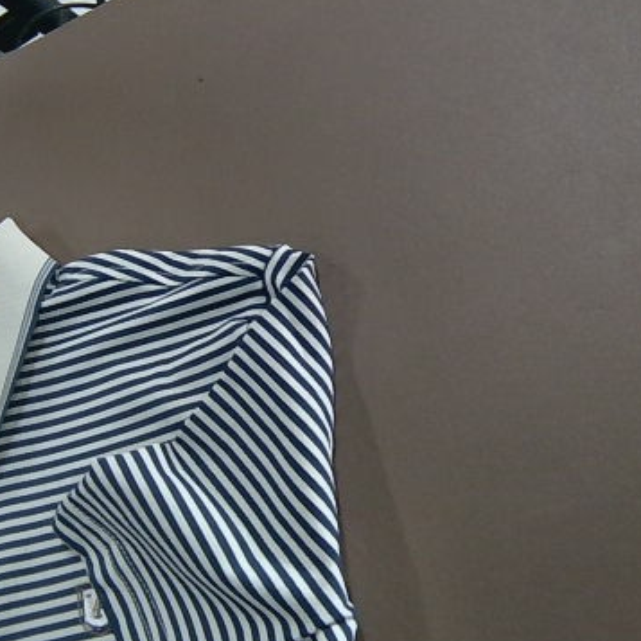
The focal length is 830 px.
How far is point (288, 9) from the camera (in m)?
0.400
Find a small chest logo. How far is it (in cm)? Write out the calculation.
Pixel: (92, 611)
Endpoints: (83, 586), (98, 632)
Size in pixels = √((98 - 83)² + (632 - 586)²) = 48 px
True size ≈ 1.9 cm
Distance from the camera = focal length × true size / size in pixels = 830 × 1.9 / 48 = 32.9 cm
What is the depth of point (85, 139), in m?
0.423
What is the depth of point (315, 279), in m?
0.343
